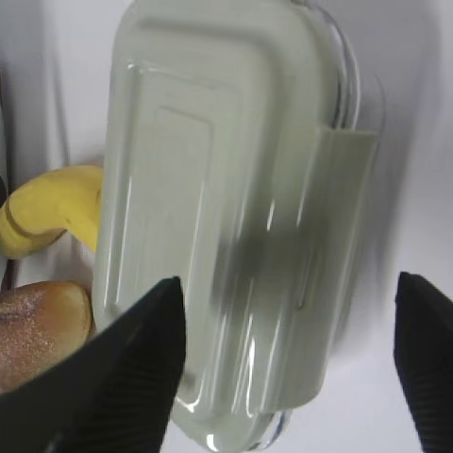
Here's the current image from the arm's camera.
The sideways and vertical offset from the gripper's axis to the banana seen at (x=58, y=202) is 122mm left and 28mm down.
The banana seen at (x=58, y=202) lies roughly 184mm from the fingertips.
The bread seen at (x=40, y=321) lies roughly 223mm from the fingertips.
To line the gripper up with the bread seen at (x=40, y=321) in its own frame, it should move 147mm left and 104mm down.
